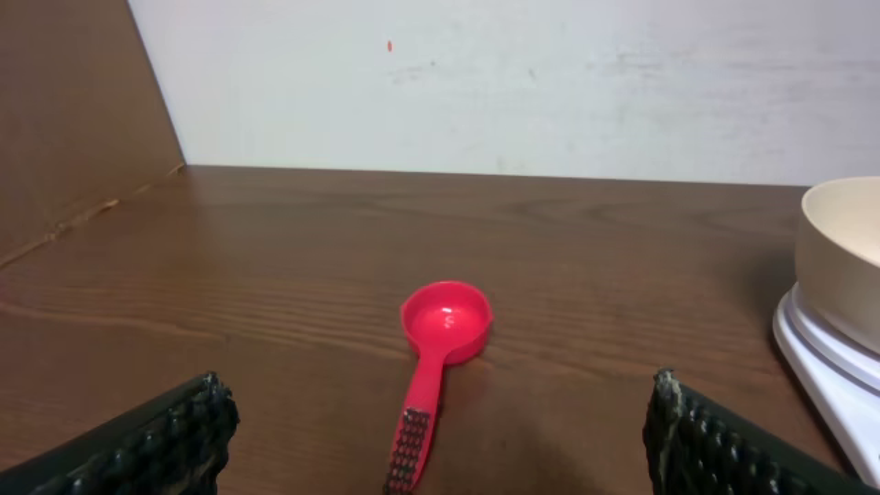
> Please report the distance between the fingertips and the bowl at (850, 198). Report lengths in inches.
about 15.0 in
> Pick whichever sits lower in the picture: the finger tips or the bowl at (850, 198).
the finger tips
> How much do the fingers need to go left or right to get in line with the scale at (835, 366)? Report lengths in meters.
right 0.241 m
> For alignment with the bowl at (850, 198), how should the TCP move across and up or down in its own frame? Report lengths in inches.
right 11.7 in and down 1.5 in
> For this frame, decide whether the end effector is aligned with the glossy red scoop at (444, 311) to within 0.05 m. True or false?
false
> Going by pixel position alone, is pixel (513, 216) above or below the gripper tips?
above
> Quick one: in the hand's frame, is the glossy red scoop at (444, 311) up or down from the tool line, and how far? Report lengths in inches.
down 4.9 in
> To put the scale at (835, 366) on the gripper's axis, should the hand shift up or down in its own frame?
down
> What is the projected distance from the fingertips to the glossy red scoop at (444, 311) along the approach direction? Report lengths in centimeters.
about 21.8 cm
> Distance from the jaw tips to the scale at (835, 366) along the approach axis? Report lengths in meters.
about 0.142 m
